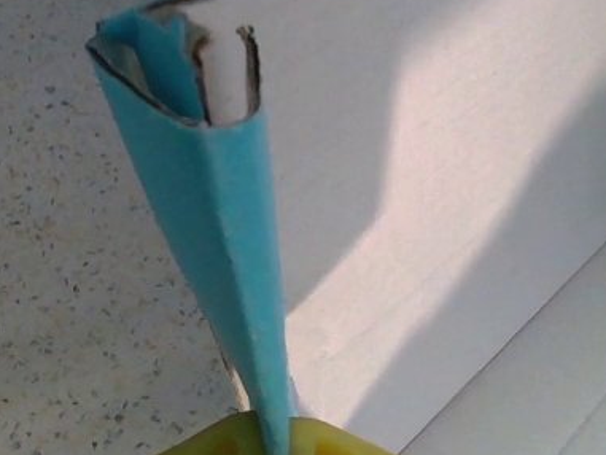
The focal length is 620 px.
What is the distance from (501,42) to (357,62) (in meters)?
0.041

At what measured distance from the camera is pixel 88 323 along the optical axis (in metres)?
0.223

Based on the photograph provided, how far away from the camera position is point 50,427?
0.202 meters

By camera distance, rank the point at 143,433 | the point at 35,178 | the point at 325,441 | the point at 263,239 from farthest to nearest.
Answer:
1. the point at 35,178
2. the point at 143,433
3. the point at 325,441
4. the point at 263,239

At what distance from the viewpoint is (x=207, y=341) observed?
238 mm

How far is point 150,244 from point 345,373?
140mm

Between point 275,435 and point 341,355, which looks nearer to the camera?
point 275,435

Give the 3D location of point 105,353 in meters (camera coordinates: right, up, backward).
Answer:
(-0.071, -0.046, -0.220)

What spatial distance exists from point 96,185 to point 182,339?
0.239ft

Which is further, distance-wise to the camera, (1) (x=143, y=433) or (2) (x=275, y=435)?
(1) (x=143, y=433)

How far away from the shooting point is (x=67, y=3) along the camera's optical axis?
11.32 inches

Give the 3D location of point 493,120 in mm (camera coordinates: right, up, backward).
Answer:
(39, 22, -130)

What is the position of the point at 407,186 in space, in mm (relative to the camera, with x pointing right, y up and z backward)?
(20, 8, -118)

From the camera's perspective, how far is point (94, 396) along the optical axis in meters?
0.212

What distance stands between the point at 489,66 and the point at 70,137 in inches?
7.48

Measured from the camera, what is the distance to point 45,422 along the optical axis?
0.662 ft

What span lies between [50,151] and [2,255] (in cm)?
5.0

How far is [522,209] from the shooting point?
0.157 metres

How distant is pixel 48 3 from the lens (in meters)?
0.283

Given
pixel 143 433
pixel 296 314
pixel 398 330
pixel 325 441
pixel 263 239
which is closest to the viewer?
pixel 263 239

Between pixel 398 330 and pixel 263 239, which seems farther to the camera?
pixel 398 330

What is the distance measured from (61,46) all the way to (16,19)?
0.023 meters

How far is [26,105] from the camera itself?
0.832 feet
